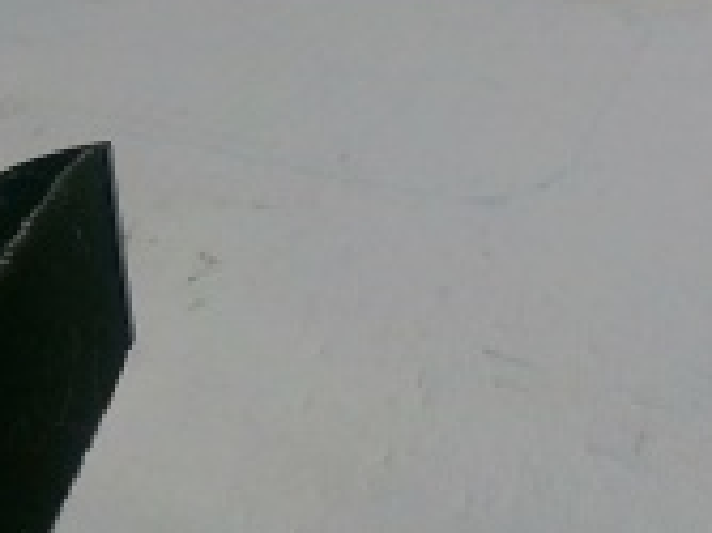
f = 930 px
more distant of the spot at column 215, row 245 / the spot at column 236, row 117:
spot at column 236, row 117
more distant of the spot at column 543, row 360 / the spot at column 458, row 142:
spot at column 458, row 142
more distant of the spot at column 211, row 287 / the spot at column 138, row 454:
spot at column 211, row 287
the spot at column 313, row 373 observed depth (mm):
238
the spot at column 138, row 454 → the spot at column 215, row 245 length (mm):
85
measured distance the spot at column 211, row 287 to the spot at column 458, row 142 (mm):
108
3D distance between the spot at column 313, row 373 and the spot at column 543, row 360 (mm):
59
